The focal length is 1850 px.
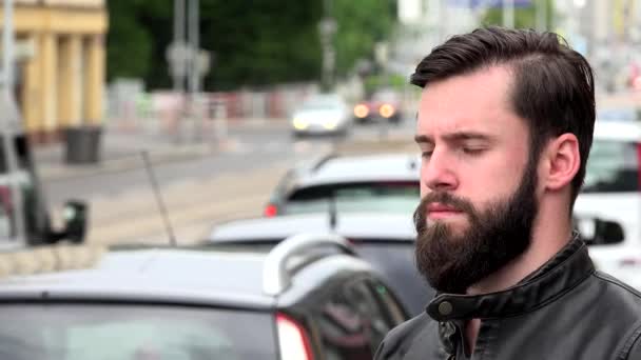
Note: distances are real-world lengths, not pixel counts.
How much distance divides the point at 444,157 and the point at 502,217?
5.3 inches

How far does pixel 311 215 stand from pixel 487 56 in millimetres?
6623

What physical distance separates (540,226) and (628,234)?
11.8 metres

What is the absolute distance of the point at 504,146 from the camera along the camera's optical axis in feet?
9.31

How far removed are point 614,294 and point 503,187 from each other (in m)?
0.23

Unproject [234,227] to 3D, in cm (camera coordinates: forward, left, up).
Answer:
(881, 41, -23)

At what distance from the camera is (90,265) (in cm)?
529

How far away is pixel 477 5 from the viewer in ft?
191

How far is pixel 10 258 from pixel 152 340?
1.15 metres

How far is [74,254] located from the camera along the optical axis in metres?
5.66

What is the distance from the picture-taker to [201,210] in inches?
1248

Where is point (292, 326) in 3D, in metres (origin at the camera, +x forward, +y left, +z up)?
(4.69, 0.07, -0.37)

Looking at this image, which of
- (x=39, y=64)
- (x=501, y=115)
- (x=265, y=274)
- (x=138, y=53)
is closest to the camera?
(x=501, y=115)

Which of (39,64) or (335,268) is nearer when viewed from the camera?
(335,268)

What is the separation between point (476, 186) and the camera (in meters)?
2.83

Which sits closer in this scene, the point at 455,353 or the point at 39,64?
the point at 455,353

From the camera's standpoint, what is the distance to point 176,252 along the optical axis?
5711 millimetres

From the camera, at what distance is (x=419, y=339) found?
3.00 m

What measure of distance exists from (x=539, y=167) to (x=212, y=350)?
193 centimetres

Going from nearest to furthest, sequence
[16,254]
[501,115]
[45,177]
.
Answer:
1. [501,115]
2. [16,254]
3. [45,177]

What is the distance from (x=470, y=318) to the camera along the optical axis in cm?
278

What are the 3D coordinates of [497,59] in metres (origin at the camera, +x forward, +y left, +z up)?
(2.89, -0.28, 0.19)

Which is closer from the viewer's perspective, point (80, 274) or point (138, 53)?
point (80, 274)
